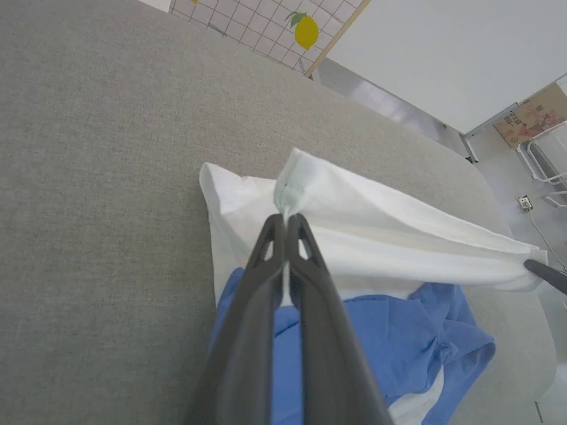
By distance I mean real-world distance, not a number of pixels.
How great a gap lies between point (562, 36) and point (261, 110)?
1.526 m

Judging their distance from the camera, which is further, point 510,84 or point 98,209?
point 510,84

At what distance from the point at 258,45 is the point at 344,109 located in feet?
1.860

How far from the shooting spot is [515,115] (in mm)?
2112

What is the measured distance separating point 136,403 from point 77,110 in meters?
0.205

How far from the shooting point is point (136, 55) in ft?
0.853

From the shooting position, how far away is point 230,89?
12.20 inches

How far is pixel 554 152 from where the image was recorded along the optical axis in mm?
2192

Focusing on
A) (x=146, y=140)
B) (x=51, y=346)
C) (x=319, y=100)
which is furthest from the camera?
(x=319, y=100)

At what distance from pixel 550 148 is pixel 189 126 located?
9.608ft

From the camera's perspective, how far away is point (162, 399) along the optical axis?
17.0cm

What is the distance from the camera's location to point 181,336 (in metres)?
0.188

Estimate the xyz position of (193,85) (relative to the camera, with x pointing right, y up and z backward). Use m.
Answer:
(-0.090, 0.128, -0.282)

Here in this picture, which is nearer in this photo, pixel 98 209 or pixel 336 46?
pixel 98 209

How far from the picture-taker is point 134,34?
0.892 feet

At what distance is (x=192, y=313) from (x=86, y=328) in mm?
62

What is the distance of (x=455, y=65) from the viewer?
121.1 centimetres

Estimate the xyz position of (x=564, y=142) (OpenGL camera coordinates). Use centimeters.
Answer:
(211.7, 52.6, -213.9)

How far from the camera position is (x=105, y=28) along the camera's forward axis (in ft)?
0.840

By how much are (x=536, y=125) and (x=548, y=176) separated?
42.8 centimetres

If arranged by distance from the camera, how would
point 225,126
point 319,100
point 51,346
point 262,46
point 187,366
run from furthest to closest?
point 262,46 → point 319,100 → point 225,126 → point 187,366 → point 51,346

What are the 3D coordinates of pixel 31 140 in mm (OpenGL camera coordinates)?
(-170, 49, -183)

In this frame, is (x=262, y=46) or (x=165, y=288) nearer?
(x=165, y=288)
